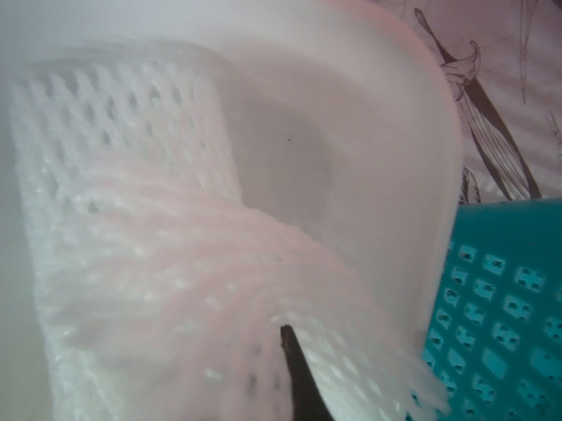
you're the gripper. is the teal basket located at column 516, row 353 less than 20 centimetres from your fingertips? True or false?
True
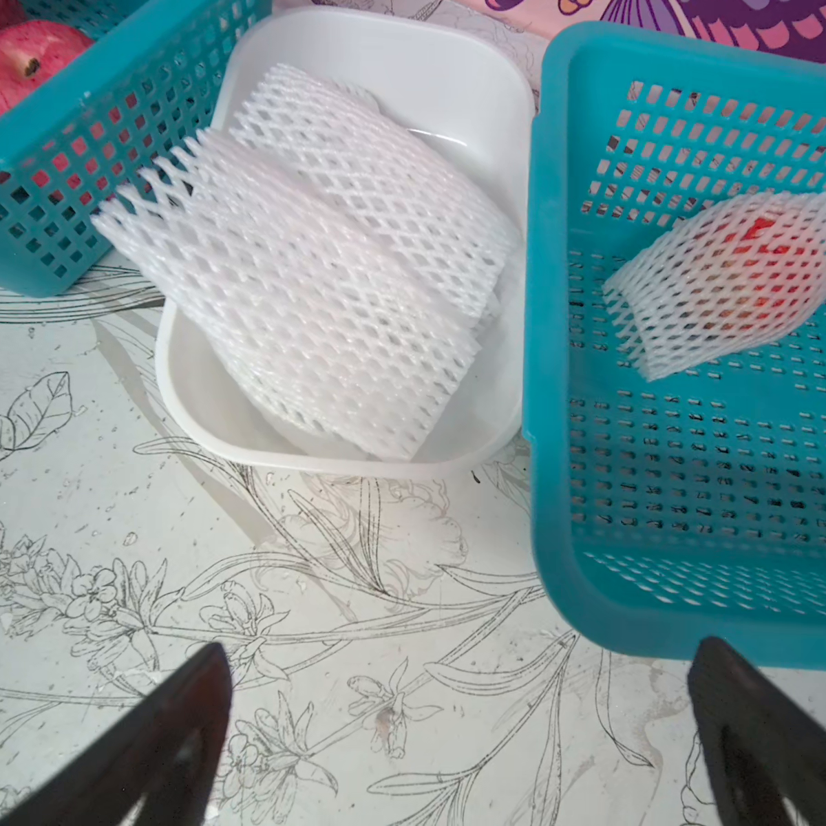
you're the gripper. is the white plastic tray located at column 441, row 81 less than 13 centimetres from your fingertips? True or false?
False
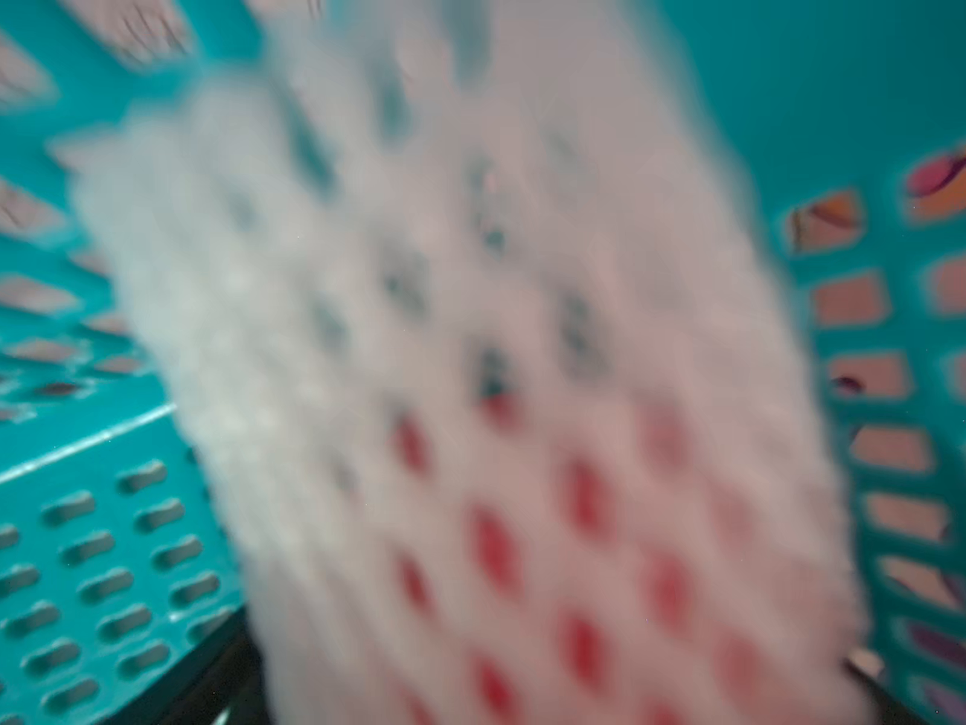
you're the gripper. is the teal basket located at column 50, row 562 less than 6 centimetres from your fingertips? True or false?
False
